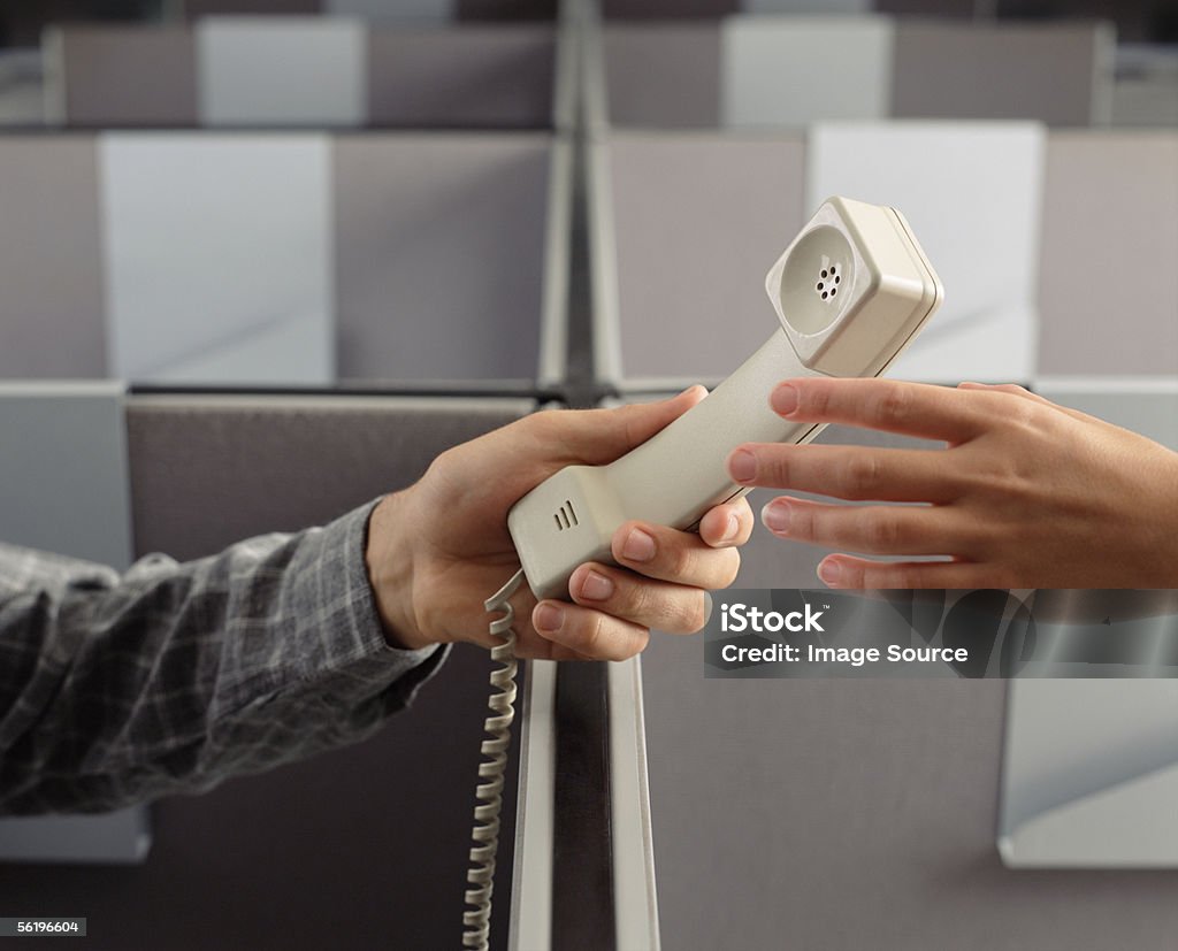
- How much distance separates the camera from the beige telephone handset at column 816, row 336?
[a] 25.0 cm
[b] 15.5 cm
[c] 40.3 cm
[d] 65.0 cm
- d
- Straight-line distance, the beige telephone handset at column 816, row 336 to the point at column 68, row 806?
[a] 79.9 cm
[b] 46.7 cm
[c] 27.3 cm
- b
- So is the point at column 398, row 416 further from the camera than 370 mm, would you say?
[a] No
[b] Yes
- b
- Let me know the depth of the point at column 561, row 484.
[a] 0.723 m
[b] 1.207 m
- a
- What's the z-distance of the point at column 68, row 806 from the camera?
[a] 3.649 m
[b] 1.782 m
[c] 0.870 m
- c
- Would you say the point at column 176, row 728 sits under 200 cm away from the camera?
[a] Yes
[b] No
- a
